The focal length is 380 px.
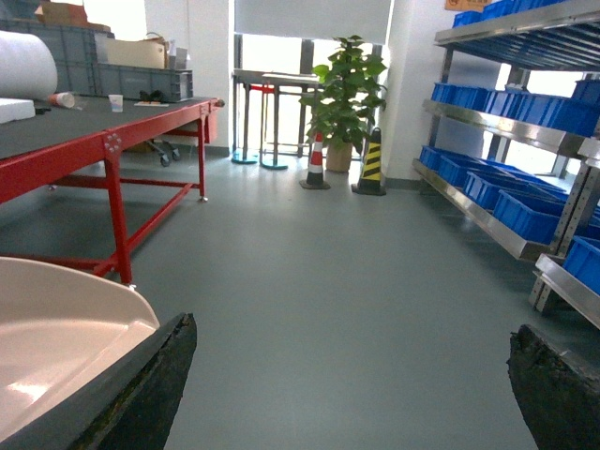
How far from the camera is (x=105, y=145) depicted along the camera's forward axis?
4.968 ft

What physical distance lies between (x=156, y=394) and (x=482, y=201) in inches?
103.17

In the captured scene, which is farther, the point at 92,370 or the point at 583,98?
the point at 583,98

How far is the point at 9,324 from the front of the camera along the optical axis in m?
0.284

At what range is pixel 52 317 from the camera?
0.967 ft

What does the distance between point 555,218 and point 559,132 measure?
0.486 m

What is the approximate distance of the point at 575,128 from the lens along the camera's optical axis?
5.858 feet

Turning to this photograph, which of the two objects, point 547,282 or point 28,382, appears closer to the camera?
point 28,382

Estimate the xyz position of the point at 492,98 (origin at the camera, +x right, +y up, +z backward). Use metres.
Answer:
(1.190, 0.860, -2.397)

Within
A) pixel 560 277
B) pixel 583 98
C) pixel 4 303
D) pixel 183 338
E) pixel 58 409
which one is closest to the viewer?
pixel 58 409

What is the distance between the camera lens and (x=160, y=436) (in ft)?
0.286

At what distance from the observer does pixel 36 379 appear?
0.791 feet

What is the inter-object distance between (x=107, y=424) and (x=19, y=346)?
26.8cm

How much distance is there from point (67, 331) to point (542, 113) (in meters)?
2.215

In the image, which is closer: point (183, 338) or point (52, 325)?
point (183, 338)

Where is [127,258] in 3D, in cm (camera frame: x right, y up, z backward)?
(-87.1, -12.4, -181.3)

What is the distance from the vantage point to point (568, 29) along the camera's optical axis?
191.7 cm

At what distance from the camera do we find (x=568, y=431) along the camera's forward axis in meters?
0.077

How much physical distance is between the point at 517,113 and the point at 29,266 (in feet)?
7.834

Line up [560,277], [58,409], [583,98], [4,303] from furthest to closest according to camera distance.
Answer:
[583,98] > [560,277] > [4,303] > [58,409]

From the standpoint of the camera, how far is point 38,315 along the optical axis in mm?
293

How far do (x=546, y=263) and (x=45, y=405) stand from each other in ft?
6.663

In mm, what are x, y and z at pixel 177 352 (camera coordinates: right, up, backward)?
(-31, -29, -90)
